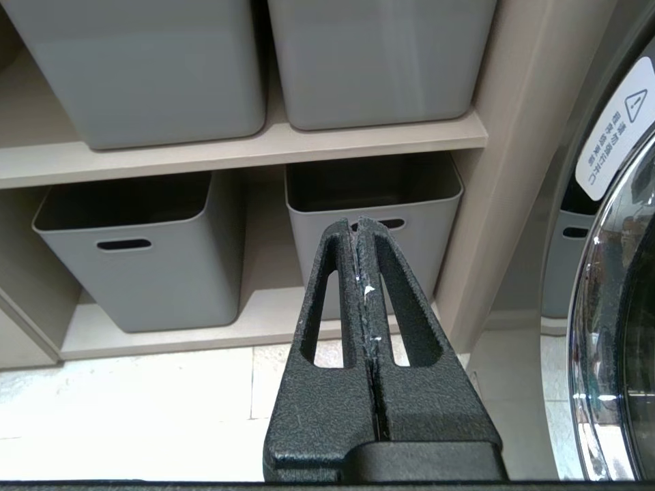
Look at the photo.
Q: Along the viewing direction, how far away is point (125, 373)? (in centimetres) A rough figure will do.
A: 82 centimetres, roughly.
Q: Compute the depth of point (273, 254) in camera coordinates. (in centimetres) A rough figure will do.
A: Point (273, 254) sits about 96 centimetres away.
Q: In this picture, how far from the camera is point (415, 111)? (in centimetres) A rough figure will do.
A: 54 centimetres.
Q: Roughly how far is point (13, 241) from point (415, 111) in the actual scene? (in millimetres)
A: Somewhere around 655 millimetres.
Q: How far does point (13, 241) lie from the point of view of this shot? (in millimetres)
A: 699 millimetres.
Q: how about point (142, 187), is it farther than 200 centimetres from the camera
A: no
